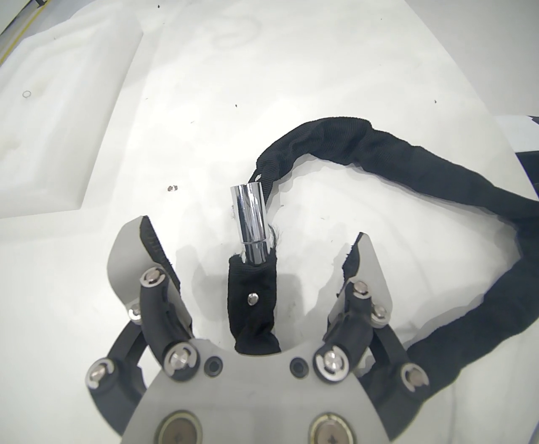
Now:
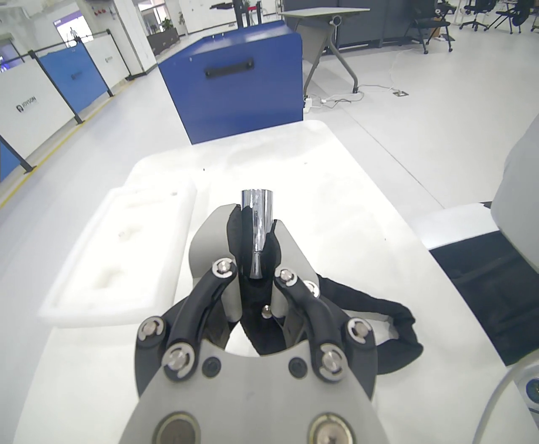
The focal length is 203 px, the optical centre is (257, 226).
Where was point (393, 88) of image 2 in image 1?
out of view
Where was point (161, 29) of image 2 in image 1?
out of view
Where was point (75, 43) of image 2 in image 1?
out of view
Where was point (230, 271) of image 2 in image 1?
moved
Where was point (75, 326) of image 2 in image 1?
out of view
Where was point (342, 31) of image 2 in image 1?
out of view
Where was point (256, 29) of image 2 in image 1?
out of view
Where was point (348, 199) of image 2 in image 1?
[383, 41]
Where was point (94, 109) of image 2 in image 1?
out of view
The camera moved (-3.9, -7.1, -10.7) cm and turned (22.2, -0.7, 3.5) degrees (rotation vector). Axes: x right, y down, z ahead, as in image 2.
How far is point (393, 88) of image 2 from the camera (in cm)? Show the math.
Same point in image 1: out of view, so can't triangulate
Depth by eye ~ 213.0 cm
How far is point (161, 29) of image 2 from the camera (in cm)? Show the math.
Same point in image 1: out of view, so can't triangulate
Depth by eye ~ 519.6 cm
